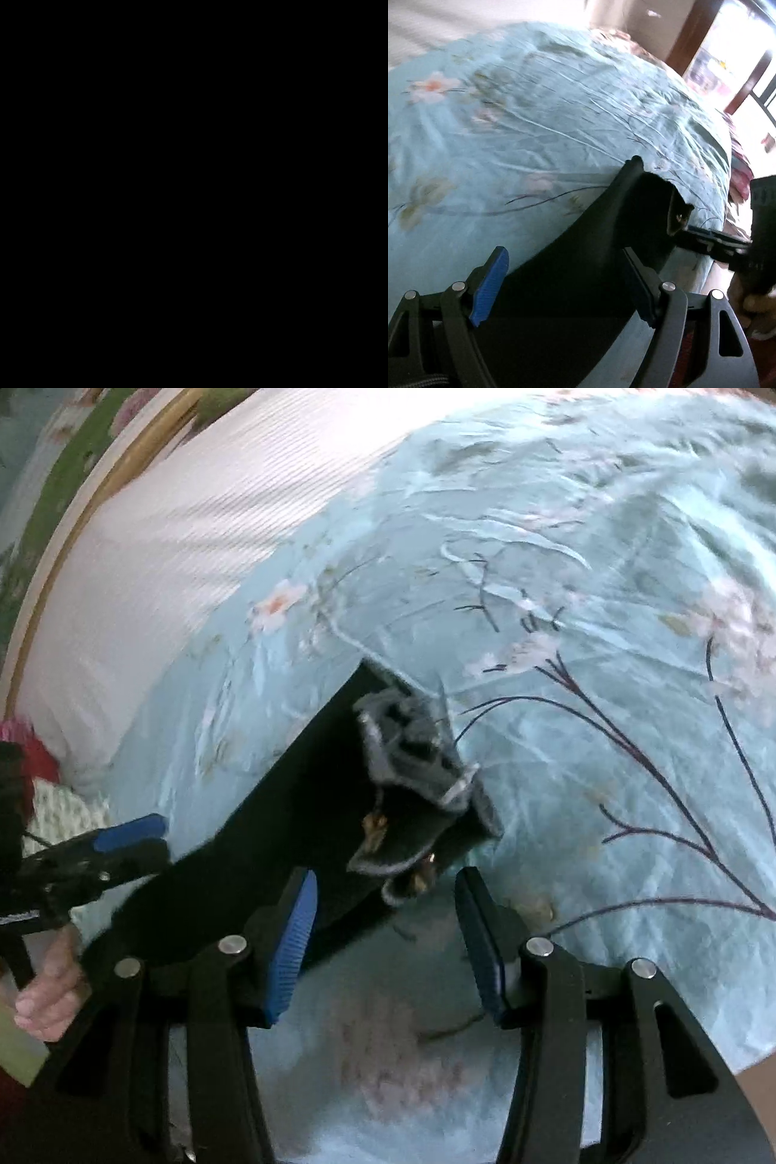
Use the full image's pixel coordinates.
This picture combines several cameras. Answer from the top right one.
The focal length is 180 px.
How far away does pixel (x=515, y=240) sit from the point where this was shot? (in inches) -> 6.9 inches
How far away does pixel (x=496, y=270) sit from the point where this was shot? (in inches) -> 3.4 inches
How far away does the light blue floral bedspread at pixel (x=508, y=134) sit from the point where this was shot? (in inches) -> 9.1 inches
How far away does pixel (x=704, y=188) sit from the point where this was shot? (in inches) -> 11.0 inches
